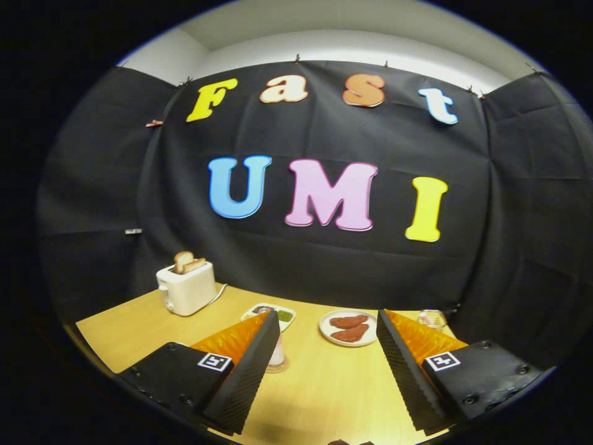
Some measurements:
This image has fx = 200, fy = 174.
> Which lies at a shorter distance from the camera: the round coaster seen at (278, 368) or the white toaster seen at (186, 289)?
round coaster
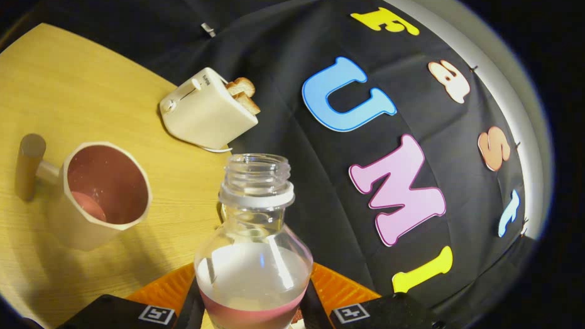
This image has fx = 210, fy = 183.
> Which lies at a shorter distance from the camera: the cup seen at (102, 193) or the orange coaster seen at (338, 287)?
orange coaster
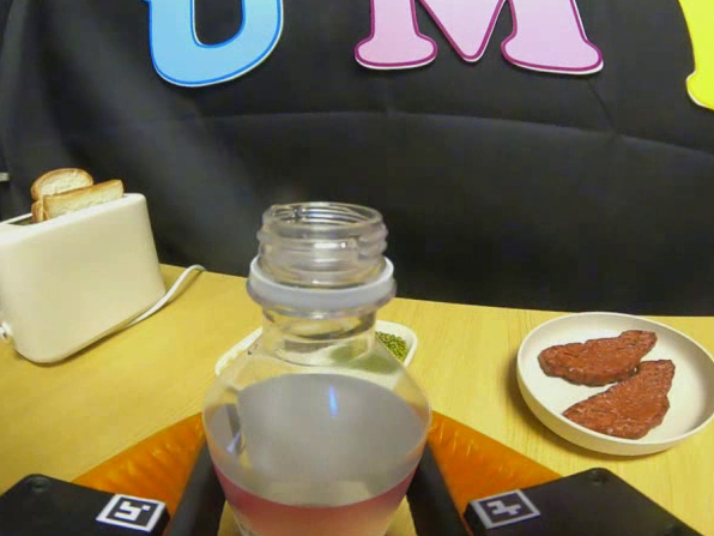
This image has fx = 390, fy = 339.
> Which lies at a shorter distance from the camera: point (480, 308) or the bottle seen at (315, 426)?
bottle seen at (315, 426)
